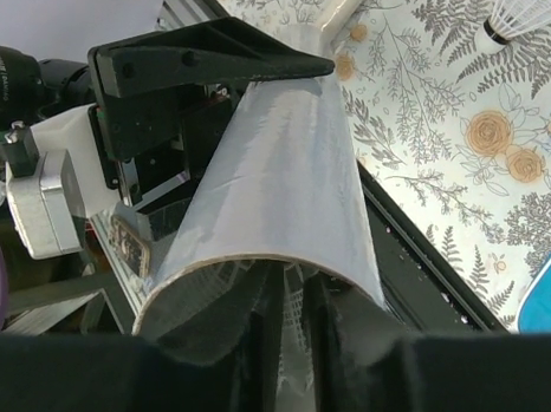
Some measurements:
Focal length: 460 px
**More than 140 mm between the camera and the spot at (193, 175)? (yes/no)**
yes

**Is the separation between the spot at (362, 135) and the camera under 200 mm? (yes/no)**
no

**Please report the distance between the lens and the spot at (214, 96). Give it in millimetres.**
309 mm

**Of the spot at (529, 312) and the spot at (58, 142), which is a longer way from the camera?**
the spot at (529, 312)

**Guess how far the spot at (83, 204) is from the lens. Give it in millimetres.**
251 mm

